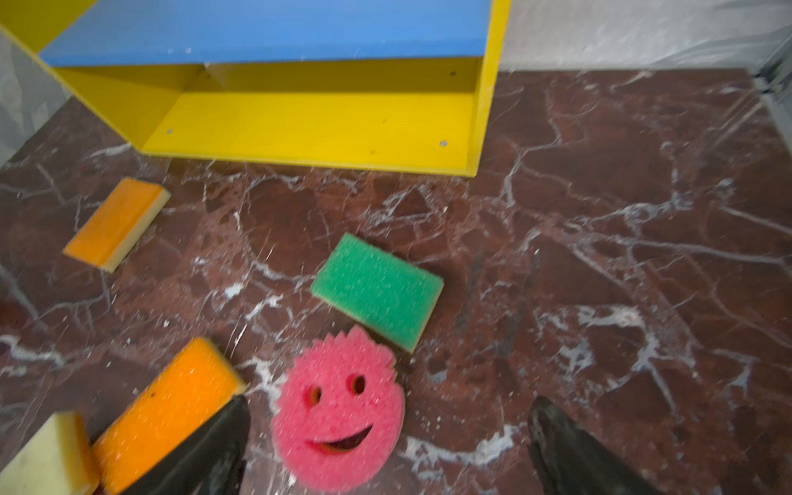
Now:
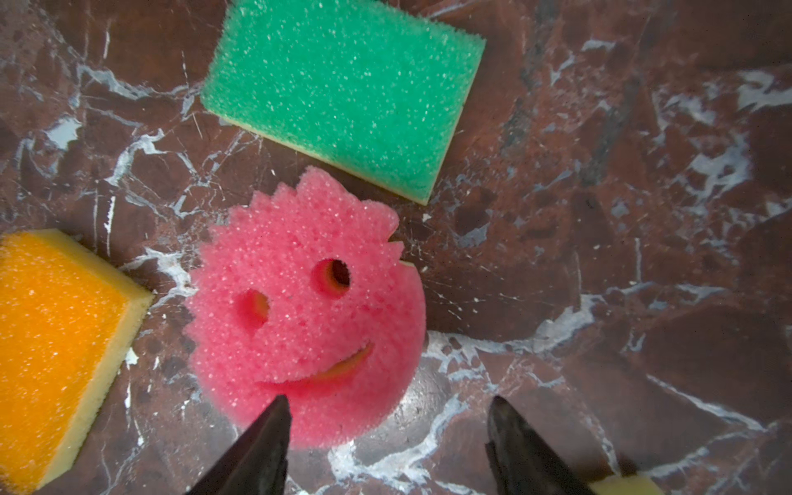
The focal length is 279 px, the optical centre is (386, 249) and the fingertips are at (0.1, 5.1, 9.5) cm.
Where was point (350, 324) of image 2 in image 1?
[361, 410]
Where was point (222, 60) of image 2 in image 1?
[324, 271]
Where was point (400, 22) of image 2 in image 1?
[405, 267]
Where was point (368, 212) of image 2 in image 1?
[379, 350]
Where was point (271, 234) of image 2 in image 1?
[331, 355]
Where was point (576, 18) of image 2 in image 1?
[491, 271]
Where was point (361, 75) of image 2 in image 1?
[385, 286]
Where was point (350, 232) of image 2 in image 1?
[369, 359]
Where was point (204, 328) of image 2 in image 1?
[285, 402]
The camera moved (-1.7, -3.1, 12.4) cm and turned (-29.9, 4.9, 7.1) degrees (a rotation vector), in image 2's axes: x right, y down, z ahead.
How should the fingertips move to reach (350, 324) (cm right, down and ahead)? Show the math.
Same point in image 1: (361, 410)
Lens distortion: small, but non-square pixels can throw off triangulation
Depth by eye ≈ 11.4 cm
Right of the camera ≈ -1.5 cm
Down from the camera ≈ 2.9 cm
Offset = (right, down, depth) - fingertips = (-1.5, 2.9, 11.4) - (0.1, 5.1, 9.5) = (-1.6, -2.2, 1.9) cm
Is that point where the fingertips would close? no
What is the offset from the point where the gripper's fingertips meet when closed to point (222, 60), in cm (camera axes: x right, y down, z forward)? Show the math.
Same point in image 1: (324, 271)
Lens distortion: small, but non-square pixels can throw off triangulation
Depth by eye ≈ 12.8 cm
Right of the camera ≈ -7.6 cm
Down from the camera ≈ -8.1 cm
Offset = (right, down, depth) - fingertips = (-7.6, -8.1, 12.8) - (0.1, 5.1, 9.5) = (-7.7, -13.2, 3.3) cm
Is that point where the fingertips would close? no
